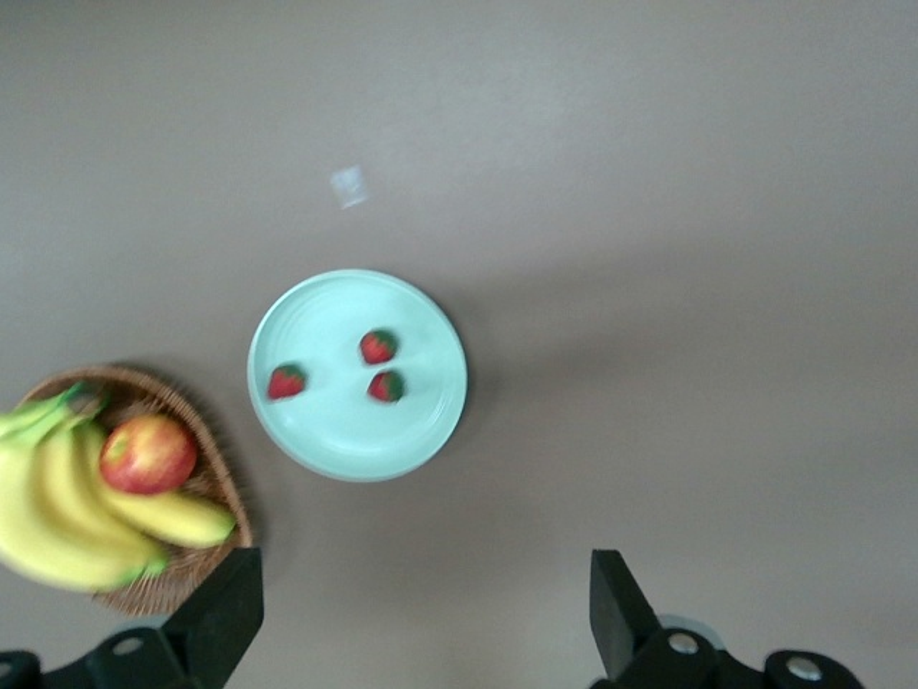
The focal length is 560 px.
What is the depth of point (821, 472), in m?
0.535
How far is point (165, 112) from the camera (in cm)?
47.2
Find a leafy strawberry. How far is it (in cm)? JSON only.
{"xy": [387, 386], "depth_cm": 50.3}
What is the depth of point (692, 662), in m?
0.098
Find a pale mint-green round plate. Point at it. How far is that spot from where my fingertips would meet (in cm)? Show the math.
Where the fingertips would meet: at (428, 561), depth ~ 16.4 cm
Pale mint-green round plate: at (352, 437), depth ~ 53.9 cm
Ahead = object depth - fingertip depth = 53.9 - 16.4 = 37.5 cm
Right of the fingertips ~ -9.8 cm
Down from the fingertips ~ 2.1 cm
Total distance = sqrt(ahead**2 + right**2 + down**2) = sqrt(37.5**2 + (-9.8)**2 + 2.1**2) = 38.8 cm
